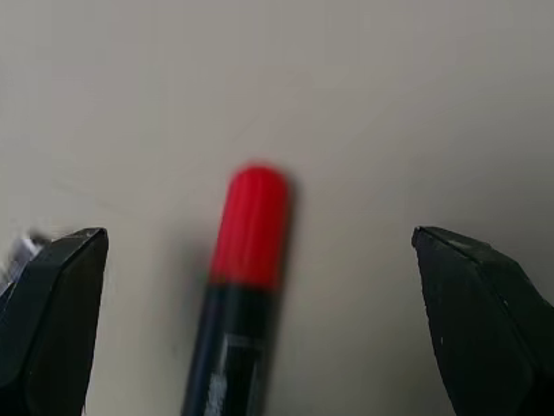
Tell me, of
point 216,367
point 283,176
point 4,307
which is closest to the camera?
point 4,307

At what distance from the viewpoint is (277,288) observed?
0.140 metres

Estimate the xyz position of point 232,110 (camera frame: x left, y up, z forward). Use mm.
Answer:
(13, 28, 153)

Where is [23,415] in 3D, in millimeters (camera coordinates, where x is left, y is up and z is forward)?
(36, -30, 72)

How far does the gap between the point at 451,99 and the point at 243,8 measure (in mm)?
66

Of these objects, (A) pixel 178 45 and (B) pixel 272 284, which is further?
(A) pixel 178 45

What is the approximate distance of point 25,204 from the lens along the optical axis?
0.150 m

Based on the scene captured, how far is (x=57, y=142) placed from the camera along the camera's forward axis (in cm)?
15.4

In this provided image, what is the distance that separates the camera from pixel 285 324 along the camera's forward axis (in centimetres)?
13.8

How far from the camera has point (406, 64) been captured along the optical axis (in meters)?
0.152

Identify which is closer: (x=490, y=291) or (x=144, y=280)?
(x=490, y=291)

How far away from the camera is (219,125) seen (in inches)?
5.98

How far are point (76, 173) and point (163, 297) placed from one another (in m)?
0.045

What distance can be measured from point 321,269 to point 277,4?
0.262 feet

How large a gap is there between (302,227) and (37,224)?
7.6 cm

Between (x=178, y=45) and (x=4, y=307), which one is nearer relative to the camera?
(x=4, y=307)

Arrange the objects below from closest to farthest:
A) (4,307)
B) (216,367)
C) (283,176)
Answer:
(4,307), (216,367), (283,176)

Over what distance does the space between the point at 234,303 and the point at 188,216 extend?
0.031 meters

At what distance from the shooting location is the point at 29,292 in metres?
0.086

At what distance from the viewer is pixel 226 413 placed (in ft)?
0.401

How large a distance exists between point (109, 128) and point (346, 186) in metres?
0.071

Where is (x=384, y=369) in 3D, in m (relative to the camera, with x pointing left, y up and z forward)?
(-0.026, -0.039, 0.133)

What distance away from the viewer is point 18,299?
0.084m
